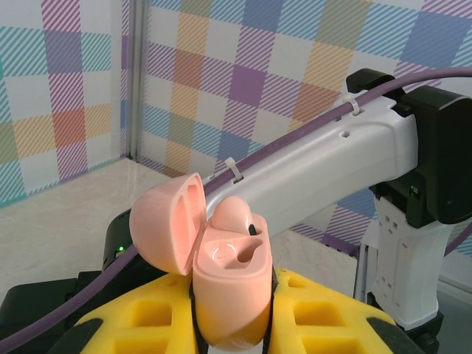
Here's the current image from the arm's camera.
Query: Estimate how far the pale pink earbud @ (x=231, y=217) lies from the pink charging case @ (x=172, y=235) in the physical scene.
Result: 2.6 cm
Query: please estimate depth for the pale pink earbud @ (x=231, y=217)
Result: 8.8 cm
Query: How broad is the pale pink earbud @ (x=231, y=217)?
Result: 1.2 cm
Query: camera to the pink charging case @ (x=172, y=235) distance pls
Result: 6.5 cm
